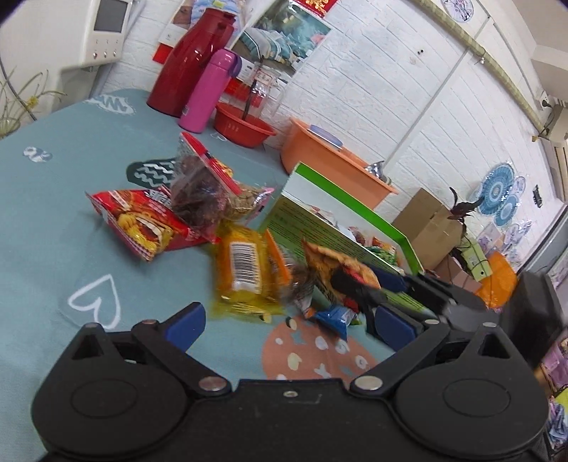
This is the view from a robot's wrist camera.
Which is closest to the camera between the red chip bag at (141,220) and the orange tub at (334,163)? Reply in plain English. The red chip bag is closer.
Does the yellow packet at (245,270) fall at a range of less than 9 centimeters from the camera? No.
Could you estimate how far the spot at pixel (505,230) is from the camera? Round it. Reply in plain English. I'd say 124 centimeters.
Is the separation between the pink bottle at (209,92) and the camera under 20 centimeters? No.
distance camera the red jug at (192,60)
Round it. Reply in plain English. The depth is 47 centimeters.
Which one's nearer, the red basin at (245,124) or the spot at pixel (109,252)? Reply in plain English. The nearer one is the spot at pixel (109,252).
